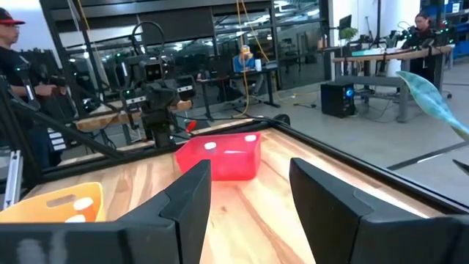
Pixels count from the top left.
**Must the end effector translate rightward to align with the red bin located at x=219, y=155? Return a boolean.**
False

**If the hand keeps moving straight where it points, how far until the fingertips are level with the red bin located at x=219, y=155? Reply in plain English.**
Something like 13.9 in.

